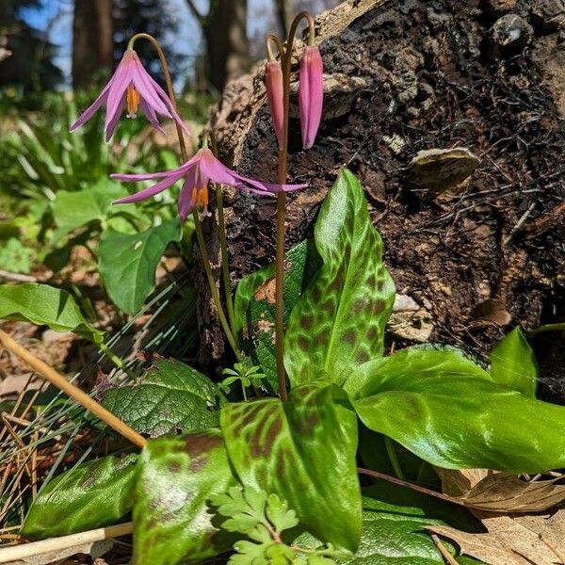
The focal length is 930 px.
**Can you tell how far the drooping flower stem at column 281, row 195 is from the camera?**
About 31.0 centimetres.

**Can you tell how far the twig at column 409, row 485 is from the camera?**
About 32.5 centimetres.

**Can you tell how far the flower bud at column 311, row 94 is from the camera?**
About 30.5 centimetres.

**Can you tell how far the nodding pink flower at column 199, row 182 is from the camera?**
About 32.5 centimetres.

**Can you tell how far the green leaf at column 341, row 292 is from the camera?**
About 35.5 centimetres.

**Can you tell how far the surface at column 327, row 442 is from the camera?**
About 29.5 centimetres.

